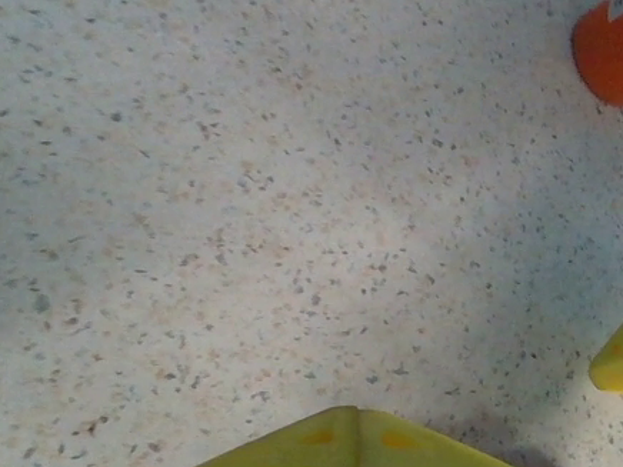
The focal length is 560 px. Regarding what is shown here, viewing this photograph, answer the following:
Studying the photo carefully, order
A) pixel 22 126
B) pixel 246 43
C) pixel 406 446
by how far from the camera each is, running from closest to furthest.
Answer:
1. pixel 406 446
2. pixel 22 126
3. pixel 246 43

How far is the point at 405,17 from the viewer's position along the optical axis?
0.232 m

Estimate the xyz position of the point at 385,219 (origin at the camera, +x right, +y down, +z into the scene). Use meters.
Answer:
(0.028, -0.005, 0.212)

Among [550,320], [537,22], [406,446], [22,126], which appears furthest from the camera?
[537,22]

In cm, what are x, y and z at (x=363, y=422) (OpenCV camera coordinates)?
(0.8, 2.7, 8.0)

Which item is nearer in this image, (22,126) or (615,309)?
(22,126)

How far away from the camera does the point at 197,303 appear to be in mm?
184

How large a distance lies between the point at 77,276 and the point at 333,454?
0.127 meters

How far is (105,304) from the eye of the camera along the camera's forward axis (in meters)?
0.174

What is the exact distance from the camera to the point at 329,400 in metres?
0.192

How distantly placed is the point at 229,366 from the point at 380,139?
0.103 metres

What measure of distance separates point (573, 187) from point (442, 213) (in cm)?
7.4

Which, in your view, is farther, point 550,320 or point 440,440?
point 550,320

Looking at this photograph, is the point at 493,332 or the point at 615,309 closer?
the point at 493,332

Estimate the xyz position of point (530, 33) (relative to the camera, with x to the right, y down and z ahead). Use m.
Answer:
(0.103, -0.094, 0.255)

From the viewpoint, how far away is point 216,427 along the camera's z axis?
0.586ft

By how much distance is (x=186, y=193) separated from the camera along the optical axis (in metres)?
0.188

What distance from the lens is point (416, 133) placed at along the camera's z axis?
0.224 m

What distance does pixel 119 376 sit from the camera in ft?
0.565

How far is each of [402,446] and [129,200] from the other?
0.135 m

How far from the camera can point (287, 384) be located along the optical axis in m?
0.189

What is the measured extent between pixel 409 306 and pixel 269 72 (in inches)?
4.00
